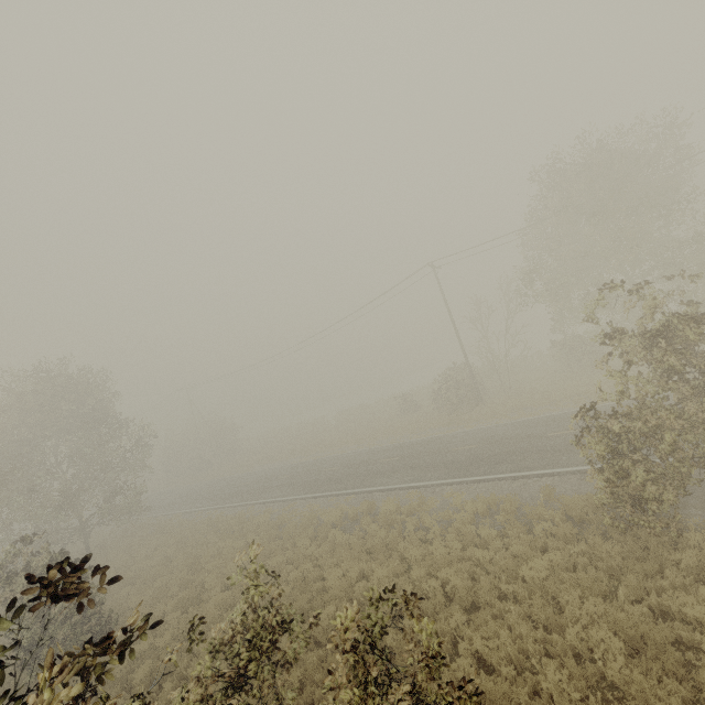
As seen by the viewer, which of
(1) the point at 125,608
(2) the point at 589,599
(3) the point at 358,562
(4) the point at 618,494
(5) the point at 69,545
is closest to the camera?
(2) the point at 589,599

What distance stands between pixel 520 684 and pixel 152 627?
6804mm

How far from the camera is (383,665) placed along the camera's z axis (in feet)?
14.9

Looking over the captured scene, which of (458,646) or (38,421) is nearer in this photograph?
(458,646)

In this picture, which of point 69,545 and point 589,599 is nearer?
point 589,599

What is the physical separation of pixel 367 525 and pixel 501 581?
6.63 metres

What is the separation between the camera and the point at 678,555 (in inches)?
300

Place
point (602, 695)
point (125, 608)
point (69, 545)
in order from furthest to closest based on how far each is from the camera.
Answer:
1. point (69, 545)
2. point (125, 608)
3. point (602, 695)

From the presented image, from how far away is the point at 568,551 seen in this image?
897cm

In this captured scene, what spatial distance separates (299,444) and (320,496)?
1965cm

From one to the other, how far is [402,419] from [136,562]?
22.1m

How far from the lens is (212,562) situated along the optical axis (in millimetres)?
15938

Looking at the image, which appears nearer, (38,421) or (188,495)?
(38,421)

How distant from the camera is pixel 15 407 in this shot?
23.1 meters

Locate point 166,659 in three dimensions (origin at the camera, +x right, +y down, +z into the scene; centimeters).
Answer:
(-224, 371, 426)

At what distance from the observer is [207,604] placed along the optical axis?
42.0ft

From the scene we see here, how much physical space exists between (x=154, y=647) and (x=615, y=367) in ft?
94.2

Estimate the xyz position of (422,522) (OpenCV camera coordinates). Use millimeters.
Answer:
(2643, 6431, 13320)

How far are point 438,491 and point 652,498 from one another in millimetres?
8543

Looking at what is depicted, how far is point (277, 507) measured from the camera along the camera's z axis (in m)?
21.9

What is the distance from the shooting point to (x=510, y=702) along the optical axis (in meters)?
6.36

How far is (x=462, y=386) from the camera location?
27953 mm

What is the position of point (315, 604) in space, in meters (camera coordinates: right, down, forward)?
(-1.16, 7.94, 11.12)
